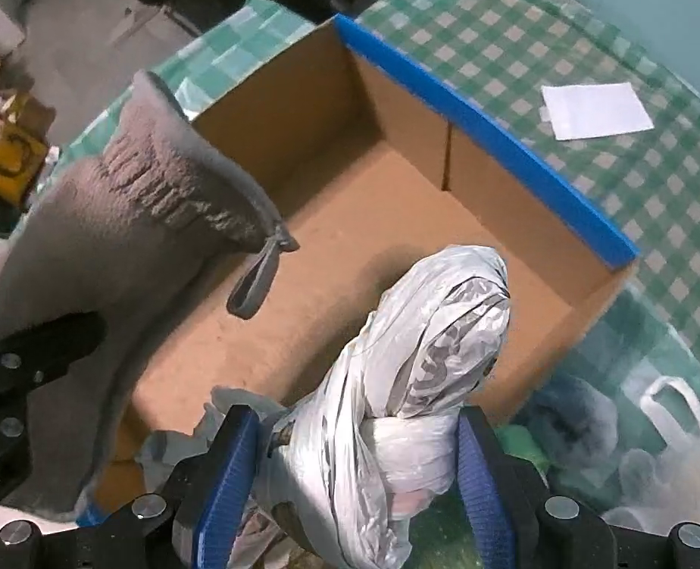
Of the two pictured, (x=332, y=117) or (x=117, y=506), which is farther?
(x=332, y=117)

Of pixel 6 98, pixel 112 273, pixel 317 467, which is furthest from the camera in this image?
pixel 6 98

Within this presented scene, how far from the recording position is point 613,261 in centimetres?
20.7

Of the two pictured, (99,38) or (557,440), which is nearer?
(557,440)

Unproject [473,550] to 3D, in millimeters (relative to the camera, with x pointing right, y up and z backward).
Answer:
(72, -154, -234)

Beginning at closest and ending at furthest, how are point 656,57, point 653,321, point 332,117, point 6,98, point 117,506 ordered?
1. point 117,506
2. point 653,321
3. point 332,117
4. point 656,57
5. point 6,98

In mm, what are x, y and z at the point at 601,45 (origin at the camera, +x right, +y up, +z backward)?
(471, 454, -704)

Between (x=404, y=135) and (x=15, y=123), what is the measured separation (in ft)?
5.041

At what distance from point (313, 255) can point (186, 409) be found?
143 mm

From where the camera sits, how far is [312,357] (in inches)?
12.20

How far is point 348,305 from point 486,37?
72.2cm

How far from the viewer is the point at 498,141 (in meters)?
0.223

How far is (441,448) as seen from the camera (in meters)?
0.105

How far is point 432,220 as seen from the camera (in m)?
0.325

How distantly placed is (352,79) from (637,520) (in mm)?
325

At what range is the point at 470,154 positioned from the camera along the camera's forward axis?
0.259 m

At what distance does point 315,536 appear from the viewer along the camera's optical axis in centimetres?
10.3

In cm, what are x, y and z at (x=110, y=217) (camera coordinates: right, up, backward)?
(-7.0, 2.0, -12.4)

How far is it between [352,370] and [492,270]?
0.041 m

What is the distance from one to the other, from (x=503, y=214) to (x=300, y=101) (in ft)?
0.498

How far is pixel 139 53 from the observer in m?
1.417

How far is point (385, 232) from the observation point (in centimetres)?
32.7

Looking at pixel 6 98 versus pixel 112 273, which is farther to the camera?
pixel 6 98
